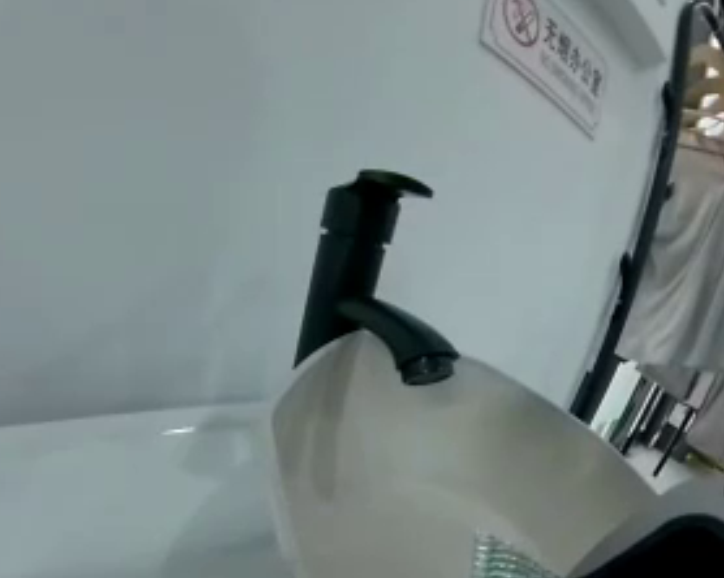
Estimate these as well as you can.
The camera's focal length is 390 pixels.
Determine whether point [514, 488] is positioned farther from the camera than point [668, 225]. Yes or no?
=> no
How far does the camera sit from point [279, 415]? Tell me briefly.
=> Around 14.5 centimeters.
How far is it from point [311, 214] over to point [668, 225]? Tell me briefly.
=> Around 95.8 centimeters.
Estimate the camera's range to point [311, 214]. Answer in a sentence.
=> It's 32.8 centimeters away.
Could you estimate how far point [311, 334] is from the camera? Tell me briefly.
=> Somewhere near 23.4 centimeters.
Next: point [678, 386] or point [316, 428], which is closer to the camera? Tell me briefly.
=> Closer: point [316, 428]
What distance is there between point [279, 415] and point [311, 334]? Tell me briefly.
=> Roughly 9.2 centimeters.
